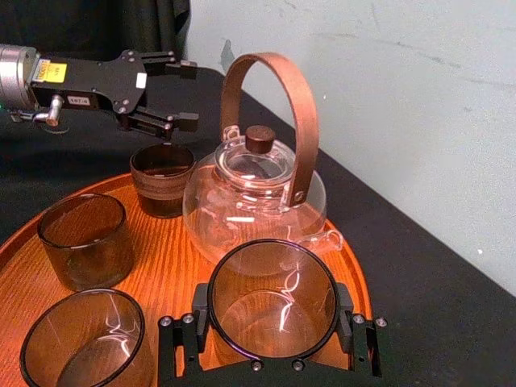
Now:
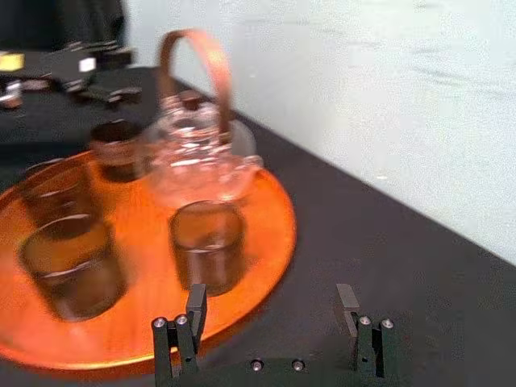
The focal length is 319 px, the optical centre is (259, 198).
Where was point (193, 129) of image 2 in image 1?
[256, 178]
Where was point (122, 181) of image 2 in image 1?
[167, 215]
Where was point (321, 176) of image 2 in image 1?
[401, 236]
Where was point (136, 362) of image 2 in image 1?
out of view
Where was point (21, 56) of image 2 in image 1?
[66, 66]
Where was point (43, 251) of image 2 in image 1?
[54, 333]
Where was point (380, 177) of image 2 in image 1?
[480, 250]
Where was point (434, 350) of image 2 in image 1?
out of view
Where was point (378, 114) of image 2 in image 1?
[494, 173]
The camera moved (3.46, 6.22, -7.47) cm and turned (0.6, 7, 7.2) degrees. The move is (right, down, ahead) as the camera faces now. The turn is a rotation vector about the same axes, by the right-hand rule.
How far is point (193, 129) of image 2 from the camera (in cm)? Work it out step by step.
In image 1: (256, 178)
Lens distortion: small
Without the rotation = (256, 178) rotated by (-0.6, -7, -7.2) degrees = (215, 184)
Parallax in y = 184 - 129 = 55 px
Pixels from centre = 184 - 198 = -14 px
Depth = (focal length * move down - pixels from centre * move ahead) / parallax = (319 * 6.22 - (-14) * (-7.47)) / 55 = (1984.18 - 104.58) / 55 = 1879.6 / 55 = 34.2 cm
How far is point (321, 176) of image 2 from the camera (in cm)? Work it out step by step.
In image 1: (401, 236)
Lens distortion: small
Without the rotation = (401, 236) rotated by (-0.6, -7, -7.2) degrees = (360, 223)
Parallax in y = 223 - 176 = 47 px
Pixels from centre = 223 - 198 = 25 px
Depth = (focal length * move down - pixels from centre * move ahead) / parallax = (319 * 6.22 - 25 * (-7.47)) / 47 = (1984.18 - (-186.75)) / 47 = 2170.93 / 47 = 46.2 cm
